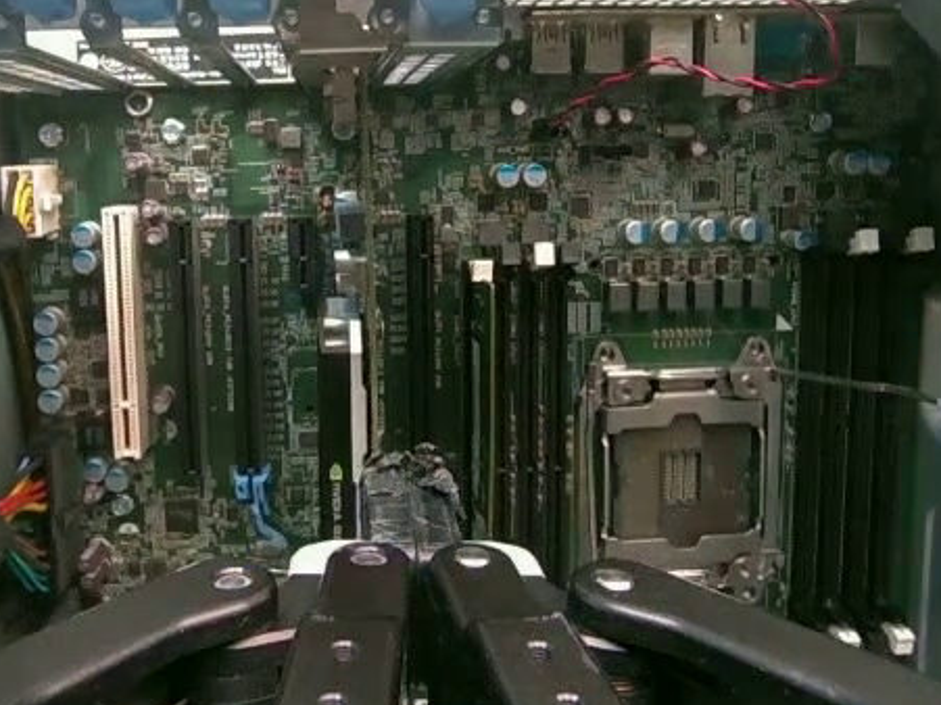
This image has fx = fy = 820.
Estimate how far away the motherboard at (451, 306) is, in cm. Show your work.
Physical span ~ 27.4 cm
Edge pixels: (35, 300), (801, 312)
Span in pixels = sqrt((801 - 35)**2 + (312 - 300)**2) = 766 px
Depth = focal length * physical span / span in pixels = 820 * 27.4 / 766 = 29.3 cm
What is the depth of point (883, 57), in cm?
26.9
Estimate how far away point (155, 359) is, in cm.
28.8
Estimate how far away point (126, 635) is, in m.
0.088
